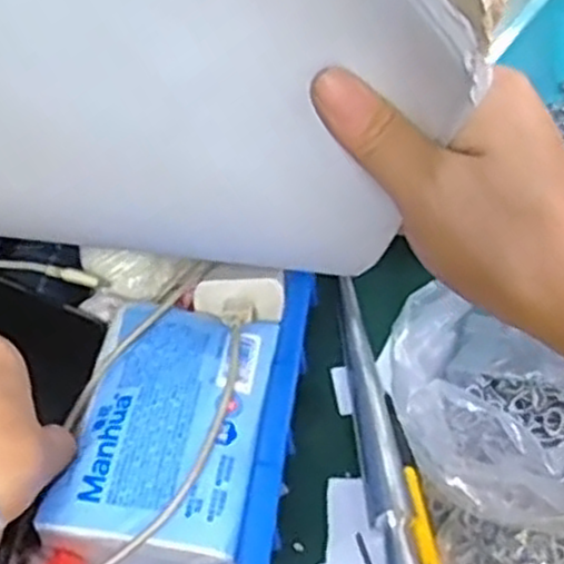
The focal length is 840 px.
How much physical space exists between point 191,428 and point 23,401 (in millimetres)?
73

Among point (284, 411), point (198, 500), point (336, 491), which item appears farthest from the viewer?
point (336, 491)

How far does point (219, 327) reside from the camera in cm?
40.5

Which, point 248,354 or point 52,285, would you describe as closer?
point 248,354

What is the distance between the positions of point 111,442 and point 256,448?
0.207ft

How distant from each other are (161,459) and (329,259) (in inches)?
4.41

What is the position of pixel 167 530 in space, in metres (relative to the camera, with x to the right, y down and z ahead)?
(-0.047, 0.102, 0.342)

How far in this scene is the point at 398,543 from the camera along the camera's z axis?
1.317ft

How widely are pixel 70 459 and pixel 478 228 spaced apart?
0.209 metres

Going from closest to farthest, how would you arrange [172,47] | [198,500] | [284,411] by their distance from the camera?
[172,47] → [198,500] → [284,411]

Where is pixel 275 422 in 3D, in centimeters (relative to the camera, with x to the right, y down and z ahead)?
(-0.3, 6.4, 37.9)

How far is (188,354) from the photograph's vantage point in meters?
0.391

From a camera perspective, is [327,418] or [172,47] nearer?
[172,47]

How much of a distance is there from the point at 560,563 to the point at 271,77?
0.856 ft

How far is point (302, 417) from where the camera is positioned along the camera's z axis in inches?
18.67

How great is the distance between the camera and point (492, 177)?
0.254 m

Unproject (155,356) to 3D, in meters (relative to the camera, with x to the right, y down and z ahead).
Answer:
(-0.059, 0.035, 0.393)

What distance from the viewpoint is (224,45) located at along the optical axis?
269 millimetres

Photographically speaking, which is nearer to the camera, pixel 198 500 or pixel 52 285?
pixel 198 500

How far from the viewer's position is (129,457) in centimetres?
36.0

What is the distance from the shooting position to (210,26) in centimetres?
26.4

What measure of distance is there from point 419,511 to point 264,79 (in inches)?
9.54

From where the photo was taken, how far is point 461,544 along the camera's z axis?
403 mm
